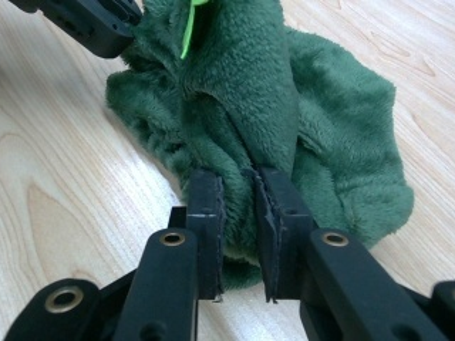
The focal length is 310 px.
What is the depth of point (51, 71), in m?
0.214
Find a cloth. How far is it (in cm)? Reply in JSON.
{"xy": [268, 100], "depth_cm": 9.8}
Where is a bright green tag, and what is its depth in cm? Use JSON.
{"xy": [186, 46], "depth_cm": 10.5}
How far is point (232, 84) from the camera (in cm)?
9.8
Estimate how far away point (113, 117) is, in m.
0.196
